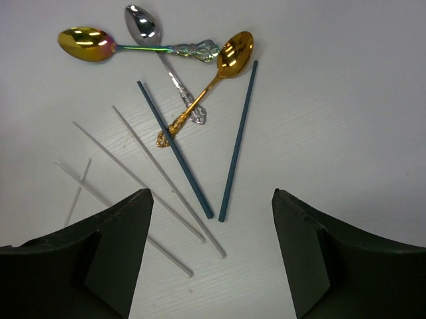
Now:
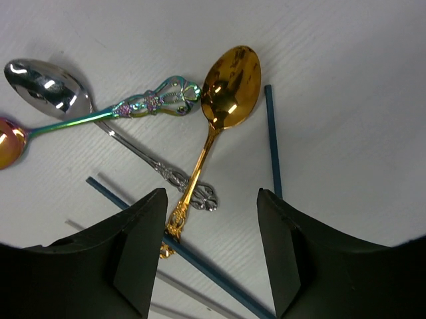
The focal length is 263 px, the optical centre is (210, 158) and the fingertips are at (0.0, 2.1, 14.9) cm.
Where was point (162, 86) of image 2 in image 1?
[200, 43]
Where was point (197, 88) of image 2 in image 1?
[218, 49]
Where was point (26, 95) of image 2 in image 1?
[130, 22]
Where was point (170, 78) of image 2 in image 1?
[206, 40]
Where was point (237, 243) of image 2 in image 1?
[207, 151]
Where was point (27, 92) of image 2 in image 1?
[131, 21]
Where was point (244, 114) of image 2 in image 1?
[237, 68]
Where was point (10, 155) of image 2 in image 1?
[102, 56]
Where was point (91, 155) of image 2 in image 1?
[146, 70]
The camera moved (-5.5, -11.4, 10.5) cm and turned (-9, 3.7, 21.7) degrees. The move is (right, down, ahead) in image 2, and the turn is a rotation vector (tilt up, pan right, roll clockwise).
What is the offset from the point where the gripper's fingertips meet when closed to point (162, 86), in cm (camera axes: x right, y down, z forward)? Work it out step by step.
Same point in image 1: (200, 43)
Lens distortion: small
Without the rotation = (200, 43) rotated by (9, -3.7, -21.7) degrees = (128, 6)
Shift in y = 6 − 86 = -80 px
Pixels from centre = 6 − 158 = -152 px
Depth = (focal length × move down − pixels from centre × move ahead) ÷ shift = (263 × (-11.4) − (-152) × 10.5) ÷ (-80) = (-2998.2 − (-1596)) ÷ (-80) = -1402.2 ÷ (-80) = 17.5 cm
Right of the camera = (x − centre x) × depth ÷ focal length = (162 − 210) × 17.5 ÷ 263 = -3.2 cm
Down from the camera = (y − centre y) × depth ÷ focal length = (86 − 158) × 17.5 ÷ 263 = -4.8 cm
From the fingertips = (right, down, depth) − fingertips = (-3.2, -4.8, 17.5) − (0.0, 2.1, 14.9) = (-3.2, -6.9, 2.6) cm
Is that point where the fingertips would close? no
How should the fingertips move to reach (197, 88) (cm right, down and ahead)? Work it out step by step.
Same point in image 1: (218, 49)
Lens distortion: small
Without the rotation = (218, 49) rotated by (9, -3.7, -21.7) degrees = (149, 6)
Shift in y = 6 − 88 = -82 px
Pixels from centre = 6 − 158 = -152 px
Depth = (focal length × move down − pixels from centre × move ahead) ÷ shift = (263 × (-11.4) − (-152) × 10.5) ÷ (-82) = (-2998.2 − (-1596)) ÷ (-82) = -1402.2 ÷ (-82) = 17.1 cm
Right of the camera = (x − centre x) × depth ÷ focal length = (197 − 210) × 17.1 ÷ 263 = -0.8 cm
Down from the camera = (y − centre y) × depth ÷ focal length = (88 − 158) × 17.1 ÷ 263 = -4.6 cm
From the fingertips = (right, down, depth) − fingertips = (-0.8, -4.6, 17.1) − (0.0, 2.1, 14.9) = (-0.8, -6.7, 2.2) cm
Is that point where the fingertips would close? no
